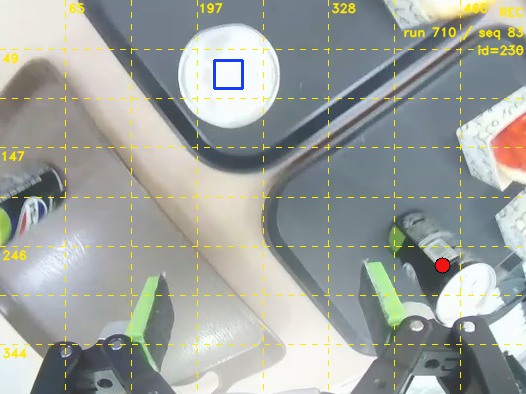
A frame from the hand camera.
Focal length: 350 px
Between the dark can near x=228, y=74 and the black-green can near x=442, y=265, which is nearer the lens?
black-green can
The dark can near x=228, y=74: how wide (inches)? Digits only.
3.4
